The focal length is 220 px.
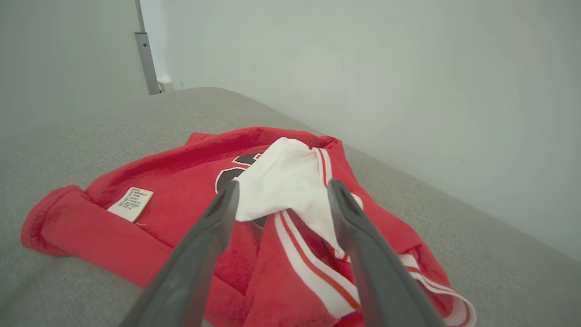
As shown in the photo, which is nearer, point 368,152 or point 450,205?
point 450,205

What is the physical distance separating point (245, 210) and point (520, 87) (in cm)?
45.8

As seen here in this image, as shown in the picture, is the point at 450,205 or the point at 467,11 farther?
the point at 467,11

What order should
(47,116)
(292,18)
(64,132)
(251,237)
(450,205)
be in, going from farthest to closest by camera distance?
(47,116) > (292,18) > (64,132) > (450,205) > (251,237)

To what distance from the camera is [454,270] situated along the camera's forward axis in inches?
7.49

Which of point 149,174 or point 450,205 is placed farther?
point 450,205

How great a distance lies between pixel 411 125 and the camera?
45.7 centimetres

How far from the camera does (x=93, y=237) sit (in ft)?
0.56

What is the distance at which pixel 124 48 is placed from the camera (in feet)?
2.58

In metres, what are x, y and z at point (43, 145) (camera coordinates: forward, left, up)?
(0.292, 0.345, 0.049)

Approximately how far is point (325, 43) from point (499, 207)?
0.49m

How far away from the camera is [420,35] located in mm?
391

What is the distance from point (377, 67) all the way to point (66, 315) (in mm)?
566

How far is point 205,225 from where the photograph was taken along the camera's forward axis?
8.1 cm

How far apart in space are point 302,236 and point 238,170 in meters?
0.10

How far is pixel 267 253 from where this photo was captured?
0.516ft

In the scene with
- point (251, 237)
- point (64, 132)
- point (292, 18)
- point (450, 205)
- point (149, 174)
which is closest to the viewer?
point (251, 237)

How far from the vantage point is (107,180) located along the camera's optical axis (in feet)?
0.66

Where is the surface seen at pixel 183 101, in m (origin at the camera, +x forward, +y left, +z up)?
(0.426, 0.208, 0.154)

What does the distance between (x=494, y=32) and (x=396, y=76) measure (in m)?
0.16

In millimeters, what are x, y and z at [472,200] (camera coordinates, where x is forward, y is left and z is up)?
(434, -360, -40)

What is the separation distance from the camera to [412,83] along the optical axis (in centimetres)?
42.8

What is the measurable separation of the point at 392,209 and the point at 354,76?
14.29 inches
